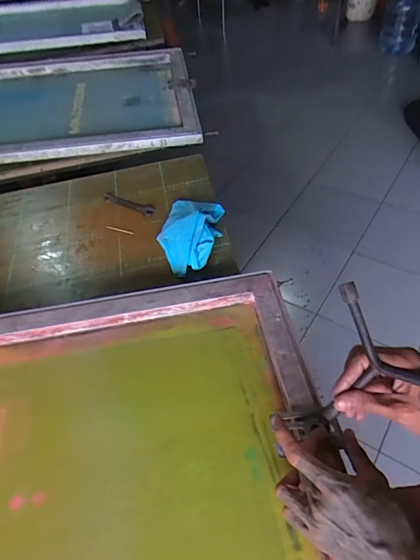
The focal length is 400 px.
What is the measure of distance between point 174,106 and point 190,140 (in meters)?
0.199

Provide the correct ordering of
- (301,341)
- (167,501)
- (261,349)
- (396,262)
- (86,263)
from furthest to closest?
(396,262), (301,341), (86,263), (261,349), (167,501)

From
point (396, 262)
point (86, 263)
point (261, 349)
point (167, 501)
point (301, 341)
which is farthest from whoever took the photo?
point (396, 262)

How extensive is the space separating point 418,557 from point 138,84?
1.130m

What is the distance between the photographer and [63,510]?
0.455 m

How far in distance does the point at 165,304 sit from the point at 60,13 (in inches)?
48.61

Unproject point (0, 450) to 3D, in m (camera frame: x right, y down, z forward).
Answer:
(-0.257, 0.209, 0.494)

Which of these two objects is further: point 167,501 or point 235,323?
point 235,323

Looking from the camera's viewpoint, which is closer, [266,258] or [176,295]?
[176,295]

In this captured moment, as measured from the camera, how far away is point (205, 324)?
0.611 meters

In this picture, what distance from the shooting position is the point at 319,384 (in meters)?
1.474

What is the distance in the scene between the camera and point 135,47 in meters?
1.231

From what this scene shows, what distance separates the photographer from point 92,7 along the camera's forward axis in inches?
53.75

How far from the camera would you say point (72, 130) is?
3.135ft

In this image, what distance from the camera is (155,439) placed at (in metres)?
0.496

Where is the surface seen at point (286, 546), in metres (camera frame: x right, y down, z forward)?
(0.080, 0.278, 0.420)

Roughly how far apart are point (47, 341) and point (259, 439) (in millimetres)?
336

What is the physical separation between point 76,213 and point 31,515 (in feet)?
1.757

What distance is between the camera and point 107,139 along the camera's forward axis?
0.894 m

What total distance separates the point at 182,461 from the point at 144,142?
67.7cm

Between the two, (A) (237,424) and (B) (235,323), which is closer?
(A) (237,424)

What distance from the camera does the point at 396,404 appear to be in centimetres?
39.3

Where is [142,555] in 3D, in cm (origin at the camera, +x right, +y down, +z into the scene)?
(-7.1, 29.2, 42.8)
